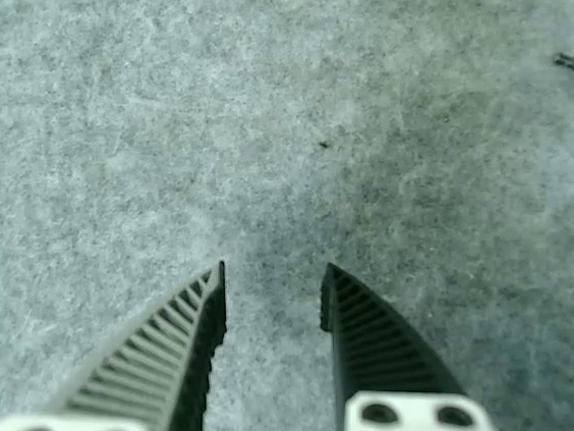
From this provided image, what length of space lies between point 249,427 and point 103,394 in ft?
0.25

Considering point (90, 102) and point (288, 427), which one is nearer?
point (288, 427)

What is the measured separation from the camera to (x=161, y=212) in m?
0.16

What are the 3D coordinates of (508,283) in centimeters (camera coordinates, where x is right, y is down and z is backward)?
(6.6, 2.0, -14.1)

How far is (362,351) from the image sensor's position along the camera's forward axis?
0.309 ft

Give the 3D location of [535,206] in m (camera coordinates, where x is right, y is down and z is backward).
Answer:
(0.076, -0.003, -0.142)

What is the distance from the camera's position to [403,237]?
0.15 meters

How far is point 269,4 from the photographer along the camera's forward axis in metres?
0.16

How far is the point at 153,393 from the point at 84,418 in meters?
0.01

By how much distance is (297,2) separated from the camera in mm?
158

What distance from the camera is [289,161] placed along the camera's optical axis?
6.02 inches

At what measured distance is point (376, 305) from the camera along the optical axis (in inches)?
4.31

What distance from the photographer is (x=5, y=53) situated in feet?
0.56

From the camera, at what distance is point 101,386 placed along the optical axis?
0.271 ft

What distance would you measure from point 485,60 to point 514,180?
0.130 feet

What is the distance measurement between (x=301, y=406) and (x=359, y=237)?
0.181 feet

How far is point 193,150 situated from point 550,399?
134 mm

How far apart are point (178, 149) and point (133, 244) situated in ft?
0.12

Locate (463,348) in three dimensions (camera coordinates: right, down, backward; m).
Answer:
(0.053, 0.040, -0.141)

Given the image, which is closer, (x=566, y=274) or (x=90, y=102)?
(x=566, y=274)
